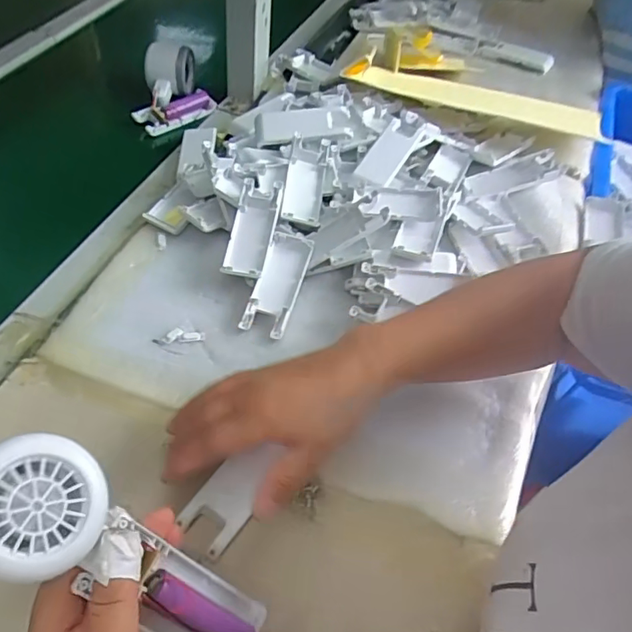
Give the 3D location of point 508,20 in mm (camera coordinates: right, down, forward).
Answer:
(294, -459, 918)

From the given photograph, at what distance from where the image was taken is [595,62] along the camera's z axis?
86.7cm

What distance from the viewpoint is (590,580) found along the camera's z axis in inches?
8.97

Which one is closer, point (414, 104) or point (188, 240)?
point (188, 240)

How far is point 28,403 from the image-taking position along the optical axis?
0.390 meters

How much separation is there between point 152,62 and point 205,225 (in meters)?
0.305

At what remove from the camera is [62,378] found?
40.6 cm

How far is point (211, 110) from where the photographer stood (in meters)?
0.691

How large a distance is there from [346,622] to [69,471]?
221 mm

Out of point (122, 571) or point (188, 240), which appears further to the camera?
point (188, 240)

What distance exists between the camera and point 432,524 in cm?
37.6

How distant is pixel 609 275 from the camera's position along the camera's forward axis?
35.6 cm

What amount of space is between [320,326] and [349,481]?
13.8 centimetres

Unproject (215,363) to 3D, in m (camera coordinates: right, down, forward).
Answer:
(-0.087, 0.042, 0.438)

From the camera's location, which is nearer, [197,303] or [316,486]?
[316,486]

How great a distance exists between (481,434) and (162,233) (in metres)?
0.348

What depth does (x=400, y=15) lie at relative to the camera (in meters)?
0.864

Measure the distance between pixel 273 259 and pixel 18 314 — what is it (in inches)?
9.28

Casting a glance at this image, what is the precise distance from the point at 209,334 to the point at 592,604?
33.1 cm

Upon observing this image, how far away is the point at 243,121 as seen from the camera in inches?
24.74

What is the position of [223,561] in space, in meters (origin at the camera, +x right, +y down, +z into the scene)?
(-0.064, 0.167, 0.336)

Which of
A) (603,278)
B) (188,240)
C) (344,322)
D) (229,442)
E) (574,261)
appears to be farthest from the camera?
(188,240)

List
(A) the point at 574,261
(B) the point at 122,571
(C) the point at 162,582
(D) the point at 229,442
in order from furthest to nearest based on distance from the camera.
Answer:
(A) the point at 574,261, (D) the point at 229,442, (C) the point at 162,582, (B) the point at 122,571
